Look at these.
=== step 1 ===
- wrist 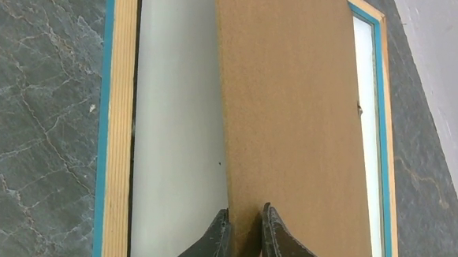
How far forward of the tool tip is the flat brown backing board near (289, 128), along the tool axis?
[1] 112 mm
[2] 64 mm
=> 2
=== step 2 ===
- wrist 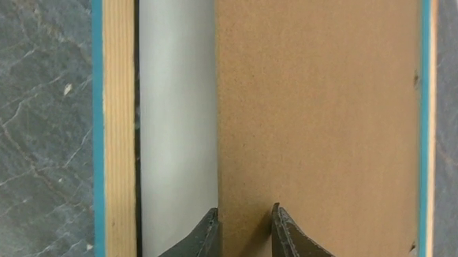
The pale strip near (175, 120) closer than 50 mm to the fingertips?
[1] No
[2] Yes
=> 1
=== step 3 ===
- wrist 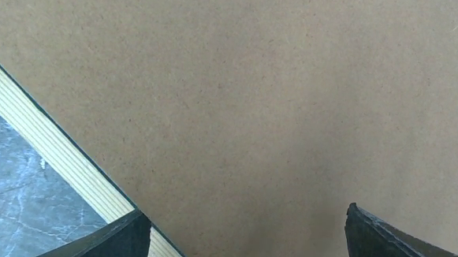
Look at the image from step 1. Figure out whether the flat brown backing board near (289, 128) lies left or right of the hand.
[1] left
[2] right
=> 2
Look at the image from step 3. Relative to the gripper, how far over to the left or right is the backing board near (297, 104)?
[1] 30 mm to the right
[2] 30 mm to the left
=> 1
